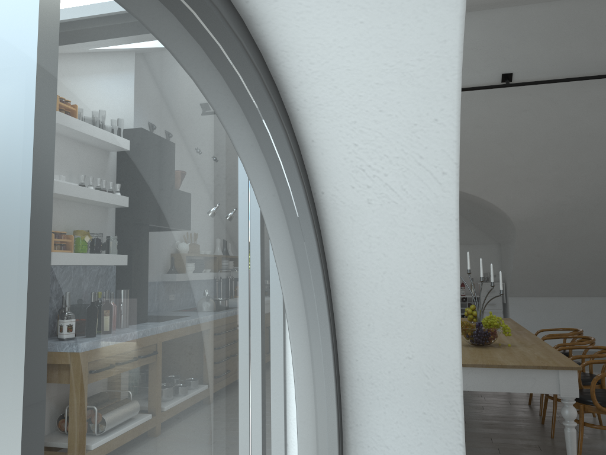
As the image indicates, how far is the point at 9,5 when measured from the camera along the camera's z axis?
585 inches

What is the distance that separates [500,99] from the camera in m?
6.31

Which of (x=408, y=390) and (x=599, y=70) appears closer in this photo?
(x=408, y=390)

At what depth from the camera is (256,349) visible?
14.8 meters

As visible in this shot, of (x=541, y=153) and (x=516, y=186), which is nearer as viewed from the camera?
(x=541, y=153)

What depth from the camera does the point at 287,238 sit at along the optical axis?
1419cm

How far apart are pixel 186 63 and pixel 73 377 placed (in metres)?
23.6

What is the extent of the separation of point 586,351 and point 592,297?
4379mm

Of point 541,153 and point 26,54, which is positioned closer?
point 541,153

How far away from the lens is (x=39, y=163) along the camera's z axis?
16.0 meters

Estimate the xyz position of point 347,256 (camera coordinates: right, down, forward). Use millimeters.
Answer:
(89, 90, 1048)

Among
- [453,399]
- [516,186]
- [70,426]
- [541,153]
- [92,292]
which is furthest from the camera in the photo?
[92,292]

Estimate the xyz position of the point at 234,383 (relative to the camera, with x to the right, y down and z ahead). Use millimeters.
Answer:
(-3750, 9420, 28783)

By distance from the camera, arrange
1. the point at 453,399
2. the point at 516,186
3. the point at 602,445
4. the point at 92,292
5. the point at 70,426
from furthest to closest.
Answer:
the point at 92,292 > the point at 70,426 > the point at 516,186 > the point at 602,445 > the point at 453,399

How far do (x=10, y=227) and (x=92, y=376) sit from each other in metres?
18.7

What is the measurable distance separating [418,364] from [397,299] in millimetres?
154

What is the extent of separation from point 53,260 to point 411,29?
118 feet

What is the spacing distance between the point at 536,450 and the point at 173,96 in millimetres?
31444

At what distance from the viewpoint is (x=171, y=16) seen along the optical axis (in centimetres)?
1511

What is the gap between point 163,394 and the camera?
101 feet

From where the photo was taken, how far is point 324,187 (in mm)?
950

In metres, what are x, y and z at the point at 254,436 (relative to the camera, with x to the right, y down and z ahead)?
(-1.30, 5.98, 13.94)

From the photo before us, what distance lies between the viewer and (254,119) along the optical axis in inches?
584
